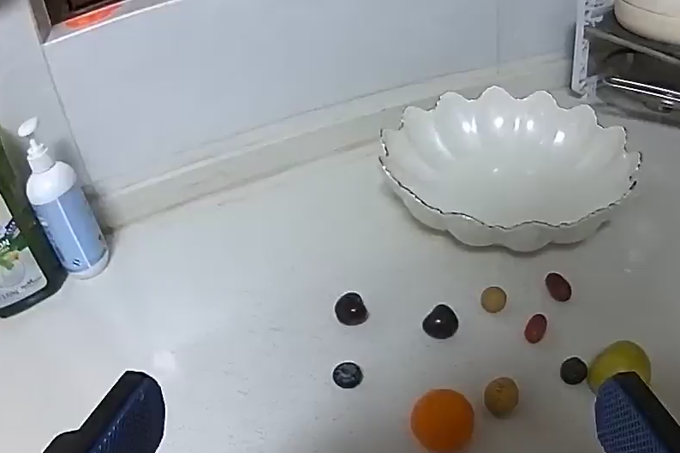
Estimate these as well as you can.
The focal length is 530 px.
### From the middle of the image, which direction, right or left, should a sideways sweep go so that it meets the white scalloped bowl at 521,175 on its way to the border?
1. left 2. right
2.

### After img = np.fliplr(img), which side of the yellow-green fruit at 621,356 is the orange at 444,419 on, left or right?
1. right 2. left
1.

### Suppose a caption reads 'the yellow-green fruit at 621,356 appears on the right side of the orange at 444,419'. Is the caption correct?
1. yes 2. no
1.

